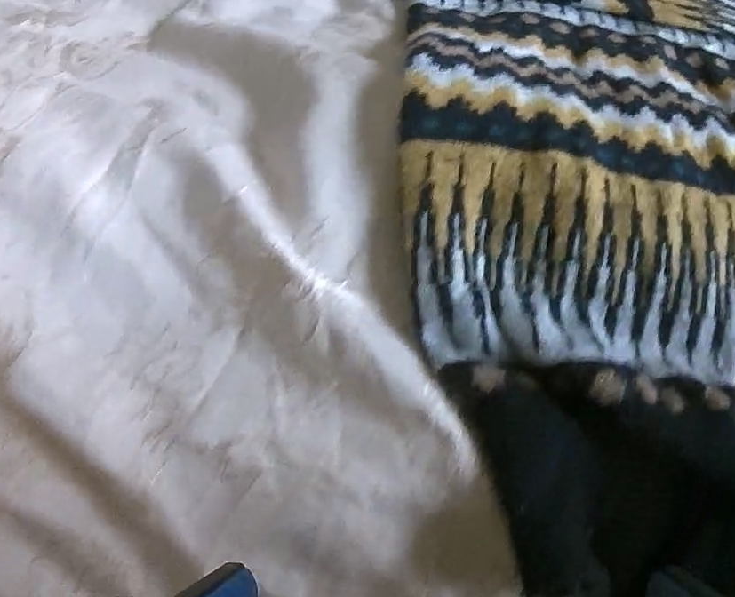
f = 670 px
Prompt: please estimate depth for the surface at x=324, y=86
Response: 26.0 cm

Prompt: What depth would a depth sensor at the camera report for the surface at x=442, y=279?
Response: 21.2 cm

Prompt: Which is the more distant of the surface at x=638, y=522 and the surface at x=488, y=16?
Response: The surface at x=488, y=16

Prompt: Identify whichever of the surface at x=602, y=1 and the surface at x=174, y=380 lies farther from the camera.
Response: The surface at x=602, y=1

